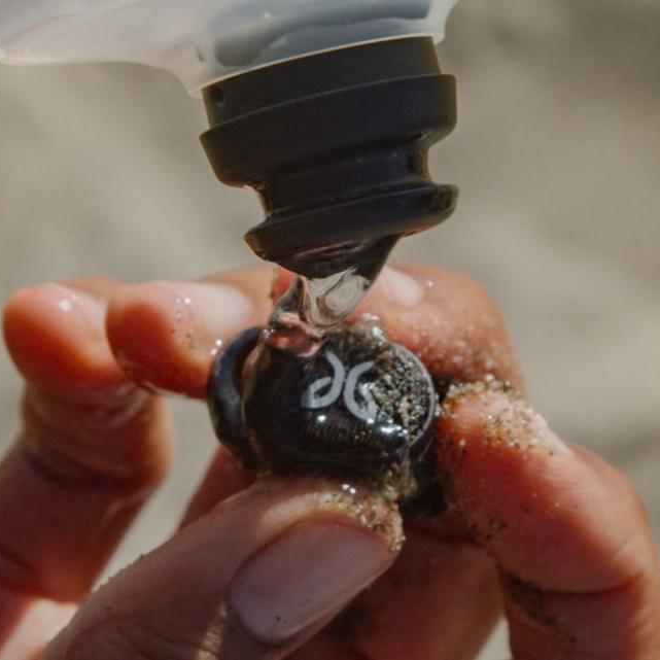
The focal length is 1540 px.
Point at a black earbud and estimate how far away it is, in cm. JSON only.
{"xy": [332, 413], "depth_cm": 17.1}
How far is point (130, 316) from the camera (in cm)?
19.0
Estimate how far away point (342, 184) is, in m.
0.140
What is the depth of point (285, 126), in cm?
14.0
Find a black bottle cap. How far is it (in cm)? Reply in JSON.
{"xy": [335, 150], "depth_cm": 13.9}
